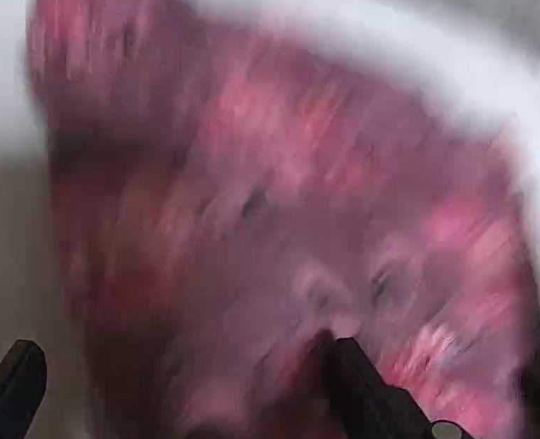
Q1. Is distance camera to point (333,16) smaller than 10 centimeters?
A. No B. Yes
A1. A. No

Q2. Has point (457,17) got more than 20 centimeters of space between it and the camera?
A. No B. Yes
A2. B. Yes

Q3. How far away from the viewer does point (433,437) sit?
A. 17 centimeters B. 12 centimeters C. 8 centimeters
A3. C. 8 centimeters

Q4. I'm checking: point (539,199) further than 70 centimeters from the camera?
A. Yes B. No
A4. B. No

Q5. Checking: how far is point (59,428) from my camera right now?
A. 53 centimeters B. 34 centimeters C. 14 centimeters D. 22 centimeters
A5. C. 14 centimeters

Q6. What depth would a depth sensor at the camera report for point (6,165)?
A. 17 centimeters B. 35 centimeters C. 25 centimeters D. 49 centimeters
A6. A. 17 centimeters

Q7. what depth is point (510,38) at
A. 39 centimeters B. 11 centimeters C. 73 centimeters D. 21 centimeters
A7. A. 39 centimeters

